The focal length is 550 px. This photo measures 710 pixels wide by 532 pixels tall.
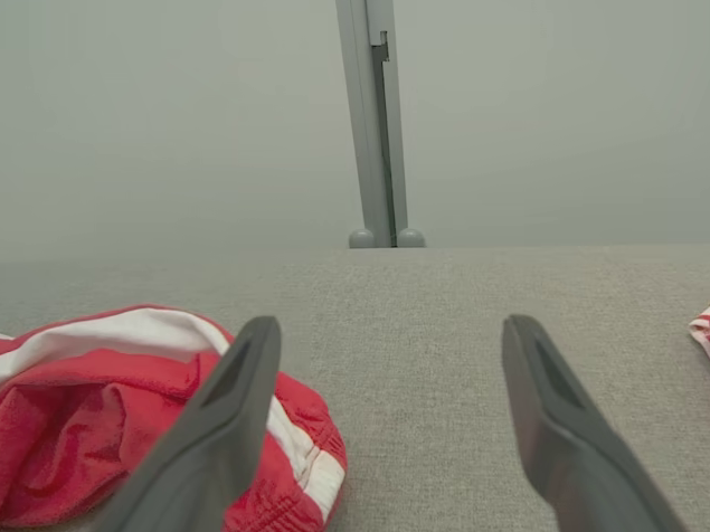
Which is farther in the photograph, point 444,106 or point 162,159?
point 162,159

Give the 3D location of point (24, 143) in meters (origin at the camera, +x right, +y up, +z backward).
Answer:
(-0.503, 0.185, -0.860)

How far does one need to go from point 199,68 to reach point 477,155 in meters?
0.391

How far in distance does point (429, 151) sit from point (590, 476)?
705 millimetres

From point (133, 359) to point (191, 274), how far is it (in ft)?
0.782

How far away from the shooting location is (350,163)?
0.781m

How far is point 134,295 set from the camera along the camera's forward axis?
42.8 centimetres

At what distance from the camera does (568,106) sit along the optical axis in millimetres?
685

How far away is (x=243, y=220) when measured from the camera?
2.812 ft

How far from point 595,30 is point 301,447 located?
2.077 ft

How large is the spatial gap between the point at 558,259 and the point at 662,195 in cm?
40.1

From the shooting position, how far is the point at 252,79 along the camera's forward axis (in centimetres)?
75.1

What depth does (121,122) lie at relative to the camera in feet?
2.676

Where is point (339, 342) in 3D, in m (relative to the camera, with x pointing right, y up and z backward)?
(-0.010, -0.047, -0.334)

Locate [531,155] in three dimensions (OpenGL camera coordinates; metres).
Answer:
(0.232, 0.145, -0.723)

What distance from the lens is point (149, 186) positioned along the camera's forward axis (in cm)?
85.7

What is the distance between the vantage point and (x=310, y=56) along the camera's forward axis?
0.722 m

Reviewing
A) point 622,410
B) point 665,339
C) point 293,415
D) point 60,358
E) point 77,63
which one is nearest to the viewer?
point 293,415

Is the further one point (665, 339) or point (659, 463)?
point (665, 339)

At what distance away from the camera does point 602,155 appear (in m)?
0.704

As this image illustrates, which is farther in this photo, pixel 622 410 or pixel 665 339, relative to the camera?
pixel 665 339

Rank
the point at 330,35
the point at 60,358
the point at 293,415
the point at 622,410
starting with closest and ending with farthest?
1. the point at 293,415
2. the point at 60,358
3. the point at 622,410
4. the point at 330,35

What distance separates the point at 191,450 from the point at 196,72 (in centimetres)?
76.6
